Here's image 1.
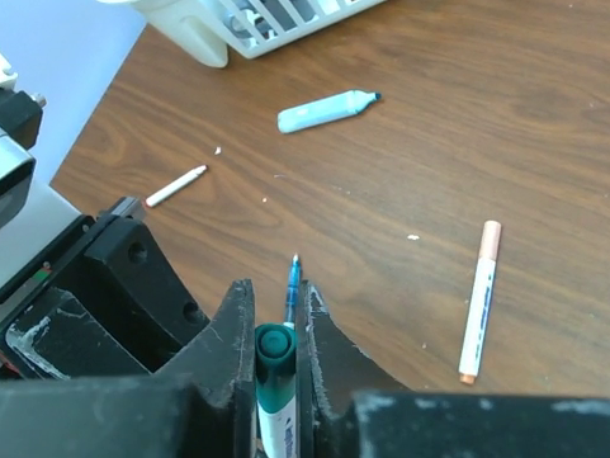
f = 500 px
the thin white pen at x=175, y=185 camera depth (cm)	53
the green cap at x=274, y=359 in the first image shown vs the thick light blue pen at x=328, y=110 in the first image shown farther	thick light blue pen
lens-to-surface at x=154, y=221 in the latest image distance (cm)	54
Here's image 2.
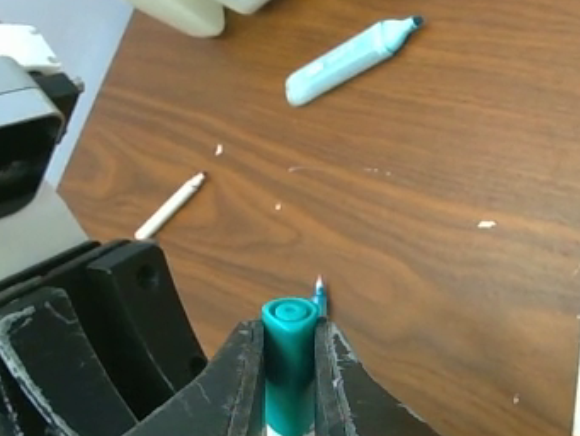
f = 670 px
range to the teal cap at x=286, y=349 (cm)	14
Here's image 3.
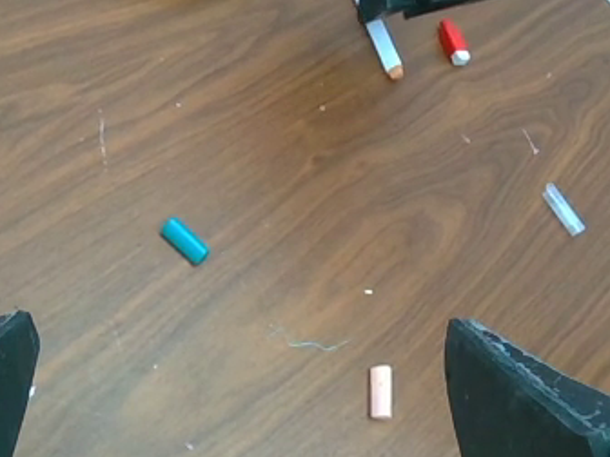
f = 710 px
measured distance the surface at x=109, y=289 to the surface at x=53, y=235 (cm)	5
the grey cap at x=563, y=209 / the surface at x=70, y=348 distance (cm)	38
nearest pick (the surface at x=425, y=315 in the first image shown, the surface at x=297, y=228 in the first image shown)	surface at x=425, y=315 in the first image shown
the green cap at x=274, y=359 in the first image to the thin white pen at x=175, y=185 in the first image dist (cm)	45
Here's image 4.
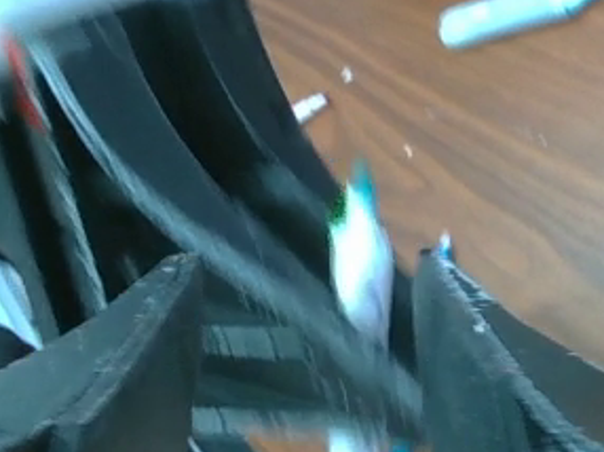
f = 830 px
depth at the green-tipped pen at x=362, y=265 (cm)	18
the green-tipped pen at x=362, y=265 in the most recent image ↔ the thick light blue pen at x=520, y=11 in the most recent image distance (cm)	34
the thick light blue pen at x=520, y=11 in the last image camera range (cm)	47
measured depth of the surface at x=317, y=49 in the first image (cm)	51
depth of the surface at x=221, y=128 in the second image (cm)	51
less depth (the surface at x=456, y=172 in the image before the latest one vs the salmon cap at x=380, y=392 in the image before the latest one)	salmon cap at x=380, y=392 in the image before the latest one
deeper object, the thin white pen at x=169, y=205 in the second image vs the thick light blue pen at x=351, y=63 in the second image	thin white pen
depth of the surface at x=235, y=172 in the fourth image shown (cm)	20
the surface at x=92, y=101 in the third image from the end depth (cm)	67
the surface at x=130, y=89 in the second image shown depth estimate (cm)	62
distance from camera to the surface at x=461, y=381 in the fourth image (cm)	11
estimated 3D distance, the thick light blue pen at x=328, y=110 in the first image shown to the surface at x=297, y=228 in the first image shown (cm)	11
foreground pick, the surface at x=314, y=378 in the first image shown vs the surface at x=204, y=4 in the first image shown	surface at x=314, y=378 in the first image shown
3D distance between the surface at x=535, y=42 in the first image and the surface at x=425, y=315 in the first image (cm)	25
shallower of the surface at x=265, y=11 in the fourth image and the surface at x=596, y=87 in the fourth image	surface at x=596, y=87 in the fourth image
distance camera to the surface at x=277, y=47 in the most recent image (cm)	61
